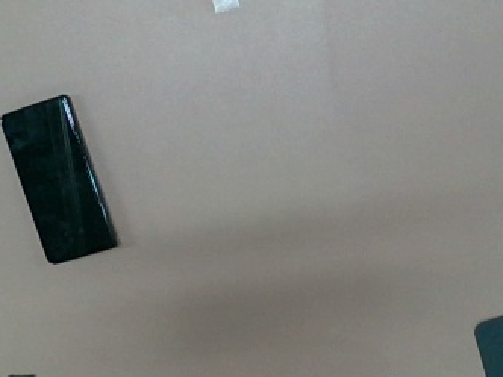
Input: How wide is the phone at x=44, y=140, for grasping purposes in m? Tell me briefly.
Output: The real width of the phone at x=44, y=140 is roughly 0.072 meters.
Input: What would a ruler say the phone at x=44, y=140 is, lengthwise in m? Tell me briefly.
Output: The estimate for the length of the phone at x=44, y=140 is 0.153 meters.
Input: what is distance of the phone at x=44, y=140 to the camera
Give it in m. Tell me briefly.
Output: The distance from the camera to the phone at x=44, y=140 is 0.568 meters.
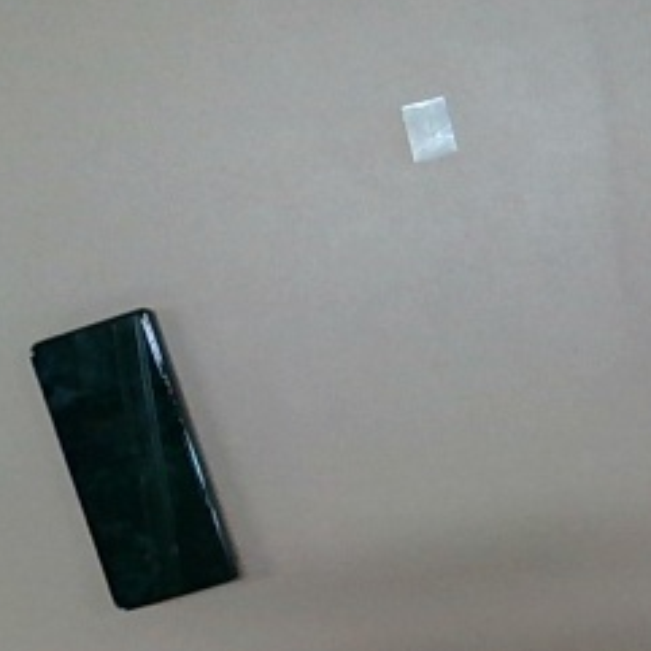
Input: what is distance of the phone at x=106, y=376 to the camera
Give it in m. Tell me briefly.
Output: The distance from the camera to the phone at x=106, y=376 is 0.568 meters.
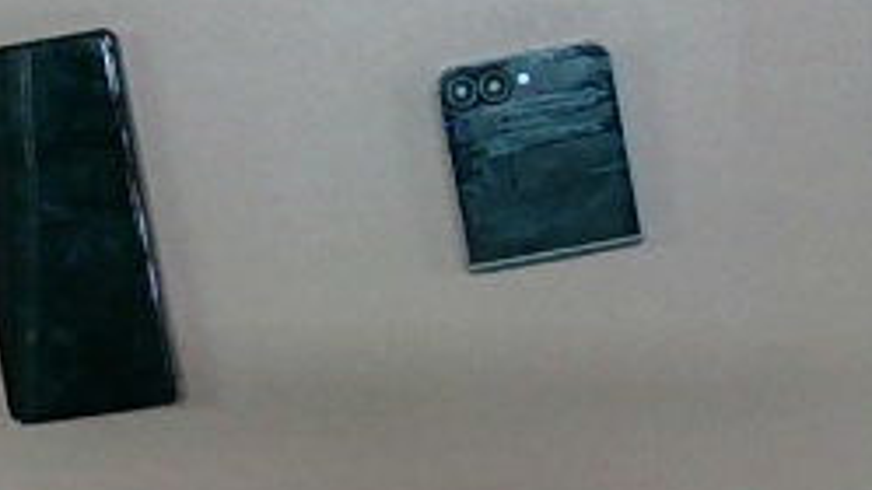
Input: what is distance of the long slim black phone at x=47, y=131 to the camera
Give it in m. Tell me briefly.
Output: The distance from the camera to the long slim black phone at x=47, y=131 is 0.553 meters.
